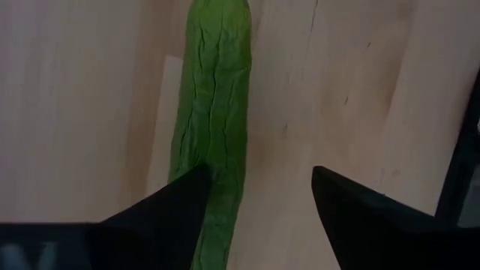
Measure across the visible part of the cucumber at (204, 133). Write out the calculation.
Real size: about 3.2 cm
Edges: (174, 131), (247, 137)
Apparent size = sqrt((247 - 174)^2 + (137 - 131)^2) = 73 px
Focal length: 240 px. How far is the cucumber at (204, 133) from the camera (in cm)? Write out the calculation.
Distance from the camera = focal length * real size / apparent size = 240 * 3.2 / 73 = 10.5 cm
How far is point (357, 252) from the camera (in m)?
0.074
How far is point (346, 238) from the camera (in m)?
0.080
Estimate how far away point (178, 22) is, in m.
0.125
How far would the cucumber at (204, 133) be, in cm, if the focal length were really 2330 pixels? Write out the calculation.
Distance from the camera = focal length * real size / apparent size = 2330 * 3.2 / 73 = 102.1 cm
